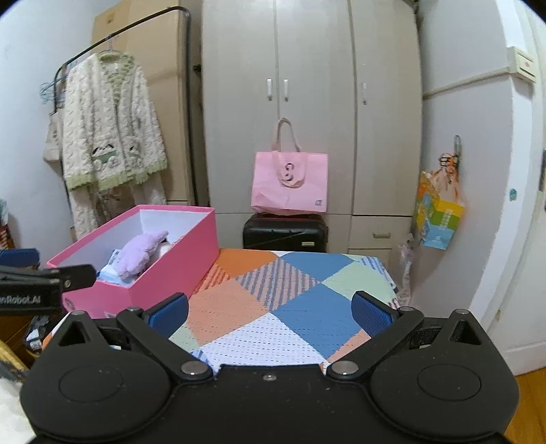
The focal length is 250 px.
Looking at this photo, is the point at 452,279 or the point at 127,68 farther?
the point at 127,68

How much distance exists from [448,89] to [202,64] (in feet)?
3.62

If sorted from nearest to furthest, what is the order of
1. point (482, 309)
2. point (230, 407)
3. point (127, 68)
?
point (230, 407)
point (482, 309)
point (127, 68)

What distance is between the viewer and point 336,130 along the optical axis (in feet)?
3.47

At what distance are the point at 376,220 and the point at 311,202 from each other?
1.366 ft

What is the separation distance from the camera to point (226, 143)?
1126 millimetres

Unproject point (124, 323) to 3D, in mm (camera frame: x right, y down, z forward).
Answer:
(-49, 29, 73)

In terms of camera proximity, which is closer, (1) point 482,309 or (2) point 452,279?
(1) point 482,309

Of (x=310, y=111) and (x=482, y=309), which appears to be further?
(x=310, y=111)

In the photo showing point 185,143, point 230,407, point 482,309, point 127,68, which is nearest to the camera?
point 230,407

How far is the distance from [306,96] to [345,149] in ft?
0.99

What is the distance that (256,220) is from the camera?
43.90 inches

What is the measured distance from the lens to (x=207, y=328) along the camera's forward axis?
1.164ft

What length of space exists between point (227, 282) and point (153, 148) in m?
0.98

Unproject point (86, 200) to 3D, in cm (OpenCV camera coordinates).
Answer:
(-79.7, -16.1, 89.7)

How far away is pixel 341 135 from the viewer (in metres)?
1.06

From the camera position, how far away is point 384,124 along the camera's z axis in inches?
40.05

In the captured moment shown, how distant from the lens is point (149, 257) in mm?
393

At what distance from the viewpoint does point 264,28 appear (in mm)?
875

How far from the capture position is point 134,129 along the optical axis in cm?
104.6

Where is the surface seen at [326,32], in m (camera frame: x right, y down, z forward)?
(0.257, -0.930, 0.859)

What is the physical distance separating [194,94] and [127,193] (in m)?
0.70

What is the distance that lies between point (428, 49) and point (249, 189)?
118.0cm
